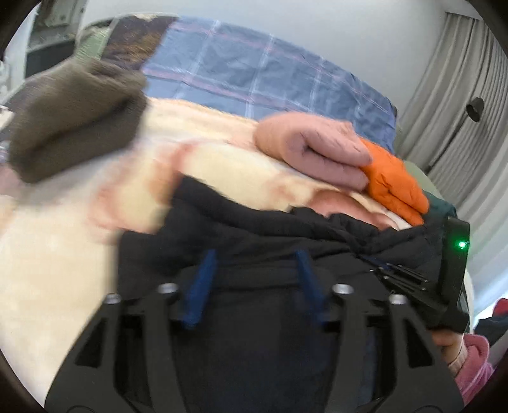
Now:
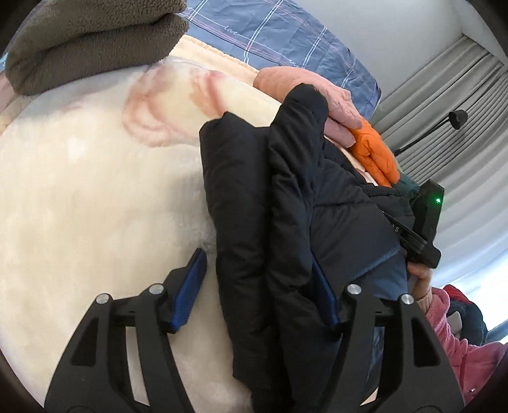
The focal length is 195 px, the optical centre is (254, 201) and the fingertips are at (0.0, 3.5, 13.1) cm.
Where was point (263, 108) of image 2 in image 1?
[239, 173]
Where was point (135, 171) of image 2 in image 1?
[88, 268]
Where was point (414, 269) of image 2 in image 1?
[435, 339]
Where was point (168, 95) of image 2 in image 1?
[127, 187]
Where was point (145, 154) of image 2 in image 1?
[96, 254]
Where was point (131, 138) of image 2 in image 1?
[88, 238]
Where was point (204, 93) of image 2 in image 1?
[163, 176]
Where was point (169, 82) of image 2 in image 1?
[132, 170]
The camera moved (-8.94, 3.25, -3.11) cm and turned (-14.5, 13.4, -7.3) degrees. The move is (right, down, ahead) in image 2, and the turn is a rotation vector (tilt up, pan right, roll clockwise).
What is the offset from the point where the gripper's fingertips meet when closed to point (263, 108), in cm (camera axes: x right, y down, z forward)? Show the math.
Same point in image 1: (239, 173)
Lens distortion: small
Without the rotation = (239, 173) rotated by (14.5, -13.4, 7.3) degrees = (196, 112)
Shift in x = 196 - 263 = -67 px
Pixels from centre = 196 - 254 = -58 px
Depth = (focal length * move right - pixels from centre * move ahead) / shift = (195 * (-8.94) - (-58) * (-3.11)) / (-67) = (-1743.3 - 180.38) / (-67) = -1923.68 / (-67) = 28.7 cm
Right of the camera ≈ 1.4 cm
Down from the camera ≈ -15.0 cm
From the fingertips = (right, down, depth) - fingertips = (1.4, -15.0, 28.7) - (0.0, 3.5, 13.1) = (1.4, -18.5, 15.6) cm
Would the fingertips close on that exact spot? no
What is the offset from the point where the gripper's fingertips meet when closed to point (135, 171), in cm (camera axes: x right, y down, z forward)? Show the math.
Same point in image 1: (88, 268)
Lens distortion: too large to triangulate
Estimated depth ≈ 11.4 cm
Right of the camera ≈ -8.1 cm
Down from the camera ≈ -2.1 cm
From the fingertips = (right, down, depth) - fingertips = (-8.1, -2.1, 11.4) - (0.0, 3.5, 13.1) = (-8.1, -5.6, -1.7) cm
Would the fingertips close on that exact spot? no
